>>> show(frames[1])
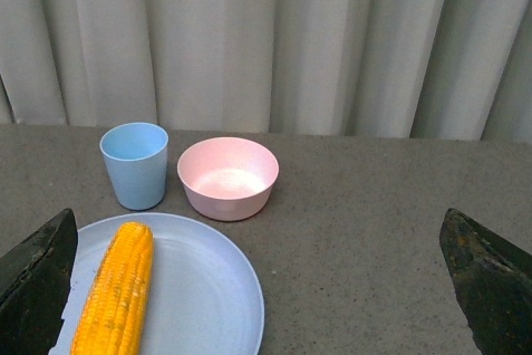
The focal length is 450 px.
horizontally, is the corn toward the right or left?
left
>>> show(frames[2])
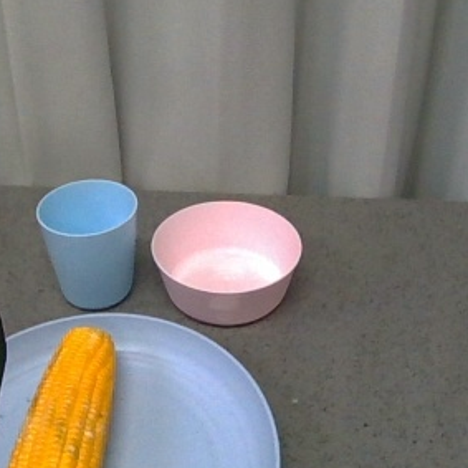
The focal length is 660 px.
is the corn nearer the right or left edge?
left
